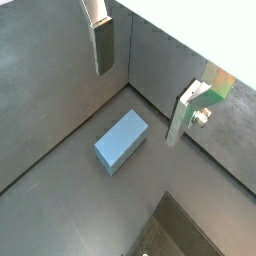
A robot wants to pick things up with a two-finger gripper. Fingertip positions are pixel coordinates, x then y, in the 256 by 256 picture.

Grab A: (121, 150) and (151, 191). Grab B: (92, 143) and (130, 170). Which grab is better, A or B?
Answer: B

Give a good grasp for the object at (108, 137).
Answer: [[109, 128], [137, 161]]

